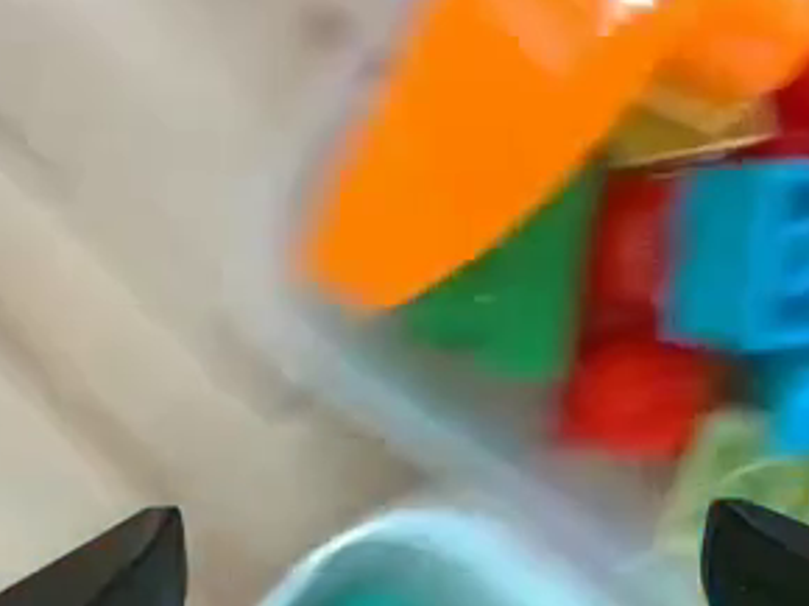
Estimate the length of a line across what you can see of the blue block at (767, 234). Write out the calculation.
Actual span ≈ 3.2 cm
Endpoints: (767, 163), (767, 350)
Span in pixels = 350 − 163 = 187 px
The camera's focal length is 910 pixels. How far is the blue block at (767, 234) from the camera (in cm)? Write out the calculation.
Depth = focal length × actual span / span in pixels = 910 × 3.2 / 187 = 15.6 cm
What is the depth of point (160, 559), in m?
0.094
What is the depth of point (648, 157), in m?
0.177
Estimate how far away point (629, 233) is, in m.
0.185
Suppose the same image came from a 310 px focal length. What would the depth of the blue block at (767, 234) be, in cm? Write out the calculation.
Depth = focal length × actual span / span in pixels = 310 × 3.2 / 187 = 5.3 cm
